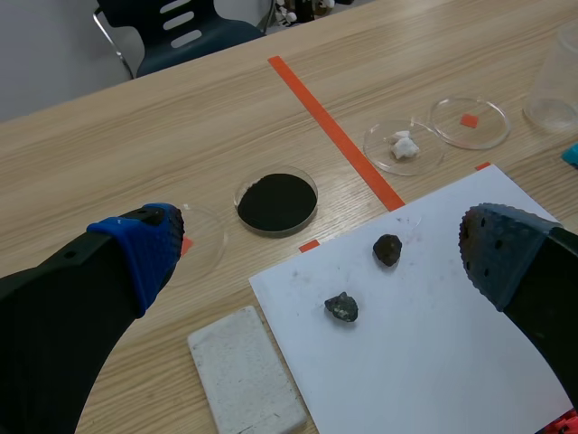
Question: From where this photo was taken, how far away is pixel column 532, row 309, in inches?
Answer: About 3.2 inches.

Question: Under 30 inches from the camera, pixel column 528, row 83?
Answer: Yes

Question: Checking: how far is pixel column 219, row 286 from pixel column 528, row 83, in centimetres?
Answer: 47.4 centimetres

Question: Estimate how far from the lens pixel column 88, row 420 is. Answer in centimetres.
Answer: Depth: 27.6 centimetres.

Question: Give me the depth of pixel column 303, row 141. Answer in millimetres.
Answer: Looks like 434 millimetres.

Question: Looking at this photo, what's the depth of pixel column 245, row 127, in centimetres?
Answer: Approximately 45.6 centimetres.

